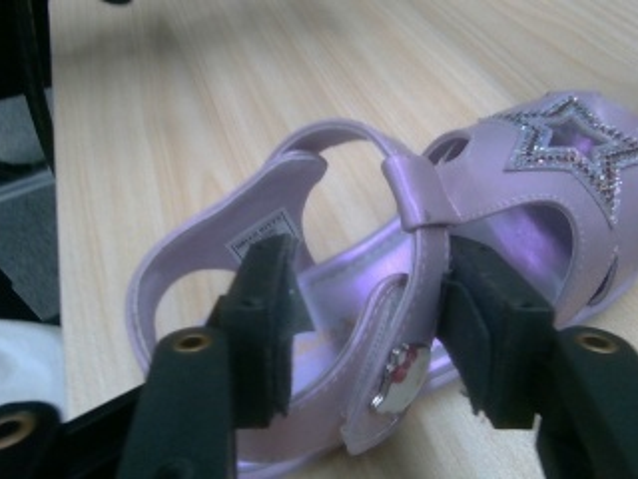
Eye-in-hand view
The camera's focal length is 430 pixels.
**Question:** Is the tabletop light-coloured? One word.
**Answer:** Yes

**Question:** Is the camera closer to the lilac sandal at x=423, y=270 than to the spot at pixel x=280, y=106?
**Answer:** Yes.

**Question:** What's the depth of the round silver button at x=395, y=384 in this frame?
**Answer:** 3.3 inches.

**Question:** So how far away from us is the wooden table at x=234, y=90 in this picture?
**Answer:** 8.9 inches.

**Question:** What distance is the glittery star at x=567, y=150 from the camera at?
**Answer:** 4.5 inches.

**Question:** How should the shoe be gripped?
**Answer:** Hold it gently by a sturdy strap, avoiding pressure on the decorations.

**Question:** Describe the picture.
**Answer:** A black two-fingered gripper is positioned around the strap of a shiny lilac child's sandal with a sparkly star, on a light wood-grain surface.

